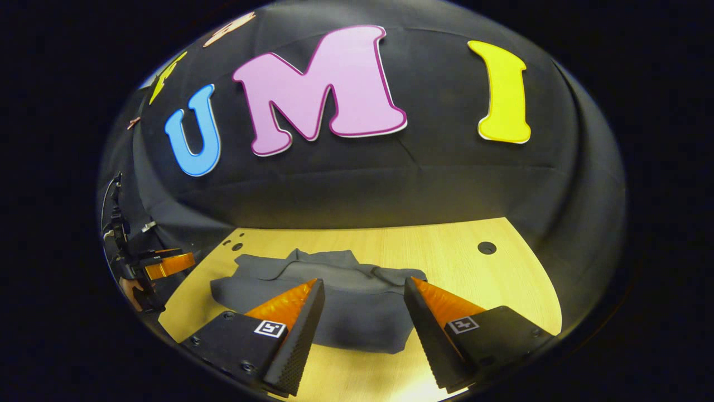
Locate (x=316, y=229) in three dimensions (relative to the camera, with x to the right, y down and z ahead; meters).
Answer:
(-0.146, 0.091, 0.600)

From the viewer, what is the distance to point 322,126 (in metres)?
0.327

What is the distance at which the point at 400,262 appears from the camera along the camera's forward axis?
0.413 m

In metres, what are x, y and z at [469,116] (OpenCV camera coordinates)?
(0.228, -0.206, 0.270)

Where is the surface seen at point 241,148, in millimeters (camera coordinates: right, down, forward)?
(-304, -168, 370)

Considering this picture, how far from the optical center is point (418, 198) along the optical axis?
0.445 m

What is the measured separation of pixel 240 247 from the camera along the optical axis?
0.582 m

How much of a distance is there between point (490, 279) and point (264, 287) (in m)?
0.553

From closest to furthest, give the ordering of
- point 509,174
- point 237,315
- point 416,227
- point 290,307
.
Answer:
point 237,315
point 290,307
point 509,174
point 416,227

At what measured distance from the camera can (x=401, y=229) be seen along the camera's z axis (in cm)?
53.3

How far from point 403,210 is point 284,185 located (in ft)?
1.092

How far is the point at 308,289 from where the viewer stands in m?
0.128

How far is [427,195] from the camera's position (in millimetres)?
435

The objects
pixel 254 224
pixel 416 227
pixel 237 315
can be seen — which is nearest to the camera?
pixel 237 315

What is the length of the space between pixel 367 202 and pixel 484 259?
35.3 centimetres

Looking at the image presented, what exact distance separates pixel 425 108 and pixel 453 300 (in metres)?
0.345

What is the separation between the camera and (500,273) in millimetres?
286

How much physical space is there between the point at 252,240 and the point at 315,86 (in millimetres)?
640

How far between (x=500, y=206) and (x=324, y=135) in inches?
21.37

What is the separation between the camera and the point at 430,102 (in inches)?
10.57

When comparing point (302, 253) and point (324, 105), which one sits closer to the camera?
point (324, 105)

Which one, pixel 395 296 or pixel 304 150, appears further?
pixel 304 150

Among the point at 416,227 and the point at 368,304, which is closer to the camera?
the point at 368,304
